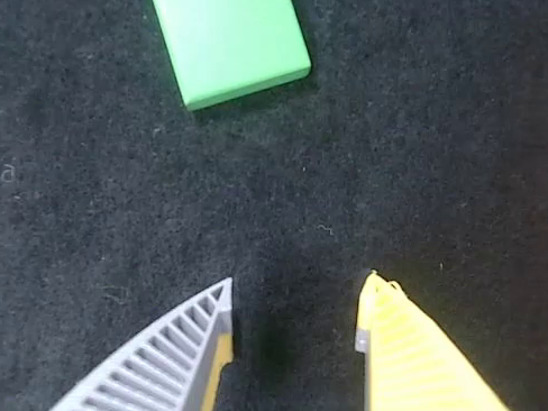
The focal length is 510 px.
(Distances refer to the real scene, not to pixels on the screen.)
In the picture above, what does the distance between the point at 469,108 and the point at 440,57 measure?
0.018 m

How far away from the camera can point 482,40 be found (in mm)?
158

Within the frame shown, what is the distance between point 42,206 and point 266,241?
71 millimetres

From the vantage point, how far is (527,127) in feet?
0.508

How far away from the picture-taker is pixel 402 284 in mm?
152

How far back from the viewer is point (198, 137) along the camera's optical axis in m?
0.159

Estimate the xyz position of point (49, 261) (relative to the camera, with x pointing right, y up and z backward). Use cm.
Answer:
(-6.9, -1.7, -15.7)

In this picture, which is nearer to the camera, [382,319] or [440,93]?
[382,319]

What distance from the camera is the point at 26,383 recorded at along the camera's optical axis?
0.153m

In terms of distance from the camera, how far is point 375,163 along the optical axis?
15.6cm

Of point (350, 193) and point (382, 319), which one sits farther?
point (350, 193)

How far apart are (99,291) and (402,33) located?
0.123m

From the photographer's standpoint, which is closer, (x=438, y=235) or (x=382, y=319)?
(x=382, y=319)

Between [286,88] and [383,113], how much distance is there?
3.1cm

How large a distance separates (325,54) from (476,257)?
7.7 centimetres

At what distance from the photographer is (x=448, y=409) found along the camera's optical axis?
0.285 feet

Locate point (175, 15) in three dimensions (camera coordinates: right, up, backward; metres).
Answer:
(-0.029, 0.055, -0.150)

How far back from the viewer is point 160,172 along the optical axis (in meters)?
0.158

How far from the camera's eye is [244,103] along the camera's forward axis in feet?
0.521

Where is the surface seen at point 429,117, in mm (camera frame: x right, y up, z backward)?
(48, 27, -157)

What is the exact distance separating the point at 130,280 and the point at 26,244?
0.035m
